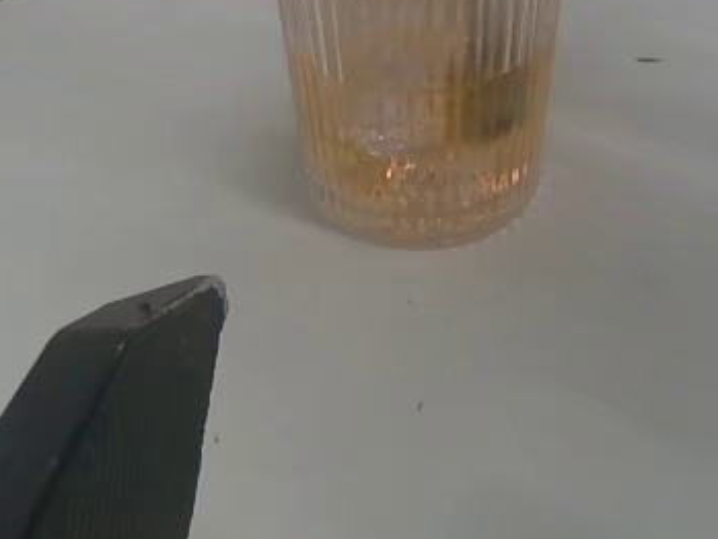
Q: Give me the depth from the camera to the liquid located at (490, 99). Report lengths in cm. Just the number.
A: 18.9
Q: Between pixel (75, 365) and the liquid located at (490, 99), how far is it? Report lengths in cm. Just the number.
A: 13.7
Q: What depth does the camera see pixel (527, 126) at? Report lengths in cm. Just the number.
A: 20.4
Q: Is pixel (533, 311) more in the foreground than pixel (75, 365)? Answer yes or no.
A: No
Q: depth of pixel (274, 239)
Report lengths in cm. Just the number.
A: 21.3
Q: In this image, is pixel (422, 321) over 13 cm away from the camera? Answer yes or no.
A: Yes
